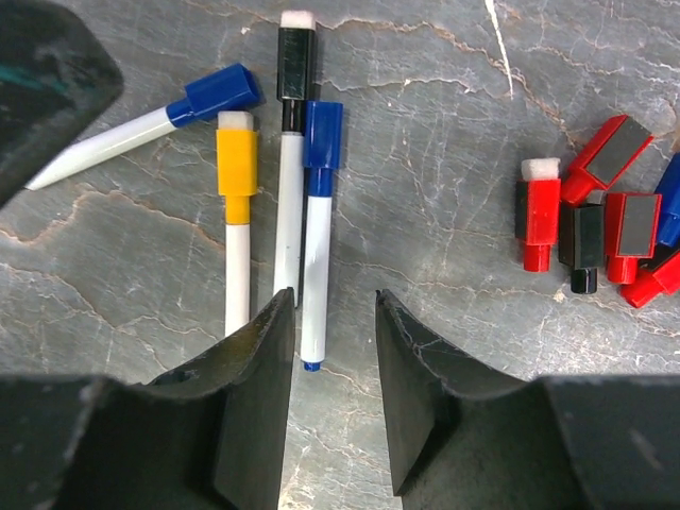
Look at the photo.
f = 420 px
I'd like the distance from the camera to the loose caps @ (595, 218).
about 14.6cm
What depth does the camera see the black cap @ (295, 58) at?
about 14.3cm
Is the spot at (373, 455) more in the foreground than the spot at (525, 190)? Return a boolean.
false
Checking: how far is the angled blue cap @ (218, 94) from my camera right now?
about 14.6cm
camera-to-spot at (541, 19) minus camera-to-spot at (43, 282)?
about -3.1cm
